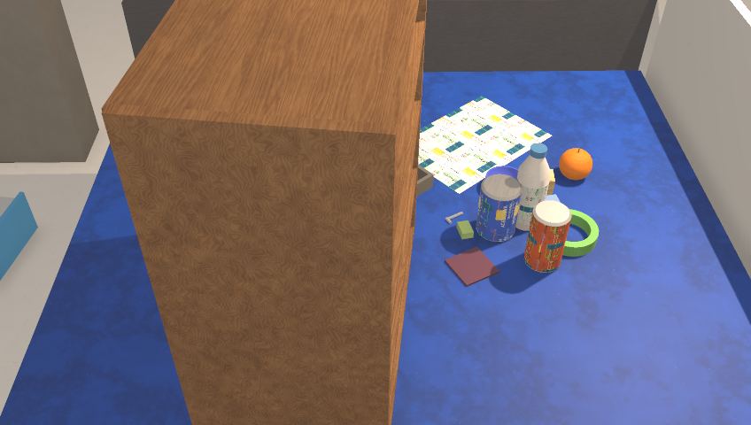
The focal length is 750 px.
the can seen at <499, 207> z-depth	1.4 m
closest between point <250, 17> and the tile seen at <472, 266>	point <250, 17>
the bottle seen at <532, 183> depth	1.4 m
